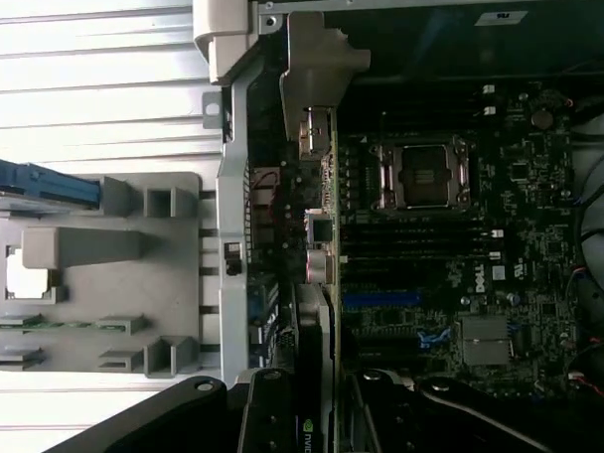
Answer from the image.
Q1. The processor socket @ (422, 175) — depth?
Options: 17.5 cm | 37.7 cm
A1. 37.7 cm

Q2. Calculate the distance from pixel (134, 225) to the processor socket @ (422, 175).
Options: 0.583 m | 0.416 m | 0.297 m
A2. 0.297 m

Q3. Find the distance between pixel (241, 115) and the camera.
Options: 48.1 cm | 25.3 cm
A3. 25.3 cm

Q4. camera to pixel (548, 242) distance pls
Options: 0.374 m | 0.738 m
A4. 0.374 m

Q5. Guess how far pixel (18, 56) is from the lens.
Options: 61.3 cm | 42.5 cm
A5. 42.5 cm

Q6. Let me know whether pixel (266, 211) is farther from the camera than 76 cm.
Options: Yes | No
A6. No

